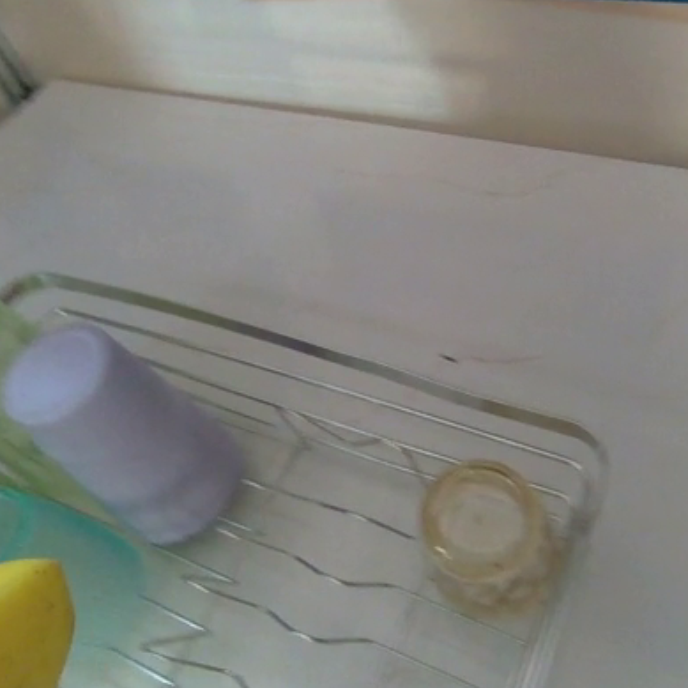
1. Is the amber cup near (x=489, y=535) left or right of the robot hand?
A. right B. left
A. right
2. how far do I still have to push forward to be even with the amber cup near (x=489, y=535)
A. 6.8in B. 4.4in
A. 6.8in
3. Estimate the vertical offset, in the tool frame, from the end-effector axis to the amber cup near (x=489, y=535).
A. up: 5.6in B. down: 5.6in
B. down: 5.6in
